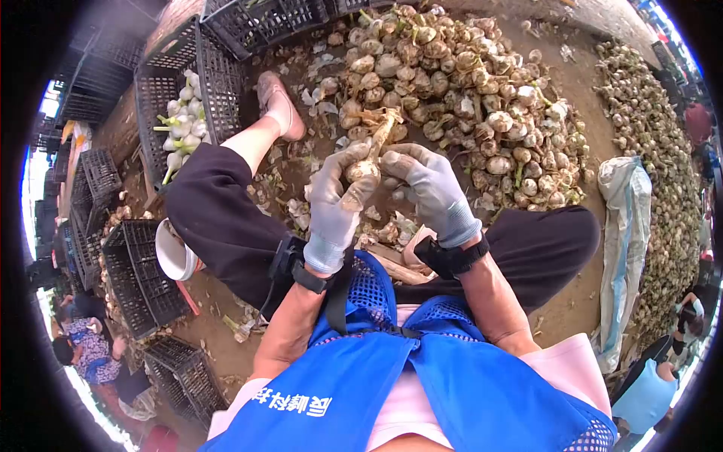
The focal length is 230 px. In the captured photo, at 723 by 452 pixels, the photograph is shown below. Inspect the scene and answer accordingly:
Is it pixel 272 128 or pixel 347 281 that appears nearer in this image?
pixel 347 281

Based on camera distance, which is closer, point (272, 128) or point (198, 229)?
point (198, 229)

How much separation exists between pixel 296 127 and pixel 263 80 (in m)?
0.194

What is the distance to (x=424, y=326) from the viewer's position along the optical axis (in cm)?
29.1

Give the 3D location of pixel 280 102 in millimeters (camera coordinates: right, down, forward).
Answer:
(-258, -319, 523)

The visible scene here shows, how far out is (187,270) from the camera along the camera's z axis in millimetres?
515

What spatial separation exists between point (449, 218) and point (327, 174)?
14.8 cm

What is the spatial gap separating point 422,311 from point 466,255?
9.8cm

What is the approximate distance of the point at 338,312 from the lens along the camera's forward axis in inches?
10.90

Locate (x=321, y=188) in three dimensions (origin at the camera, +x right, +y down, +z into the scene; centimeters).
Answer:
(-6.4, -3.9, 26.1)

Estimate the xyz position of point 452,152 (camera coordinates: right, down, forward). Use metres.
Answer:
(0.217, -0.204, 0.633)

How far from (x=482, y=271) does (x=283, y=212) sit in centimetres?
58.8

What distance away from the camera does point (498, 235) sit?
402 millimetres

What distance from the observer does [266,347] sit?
273 mm

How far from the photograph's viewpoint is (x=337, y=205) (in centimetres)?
25.7

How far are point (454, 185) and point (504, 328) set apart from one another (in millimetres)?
212

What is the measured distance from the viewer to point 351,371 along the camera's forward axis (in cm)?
16.9

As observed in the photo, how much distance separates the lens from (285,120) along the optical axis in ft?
1.754

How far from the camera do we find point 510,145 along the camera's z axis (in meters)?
0.539

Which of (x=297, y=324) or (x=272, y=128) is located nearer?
(x=297, y=324)

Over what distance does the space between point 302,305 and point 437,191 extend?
0.719 feet
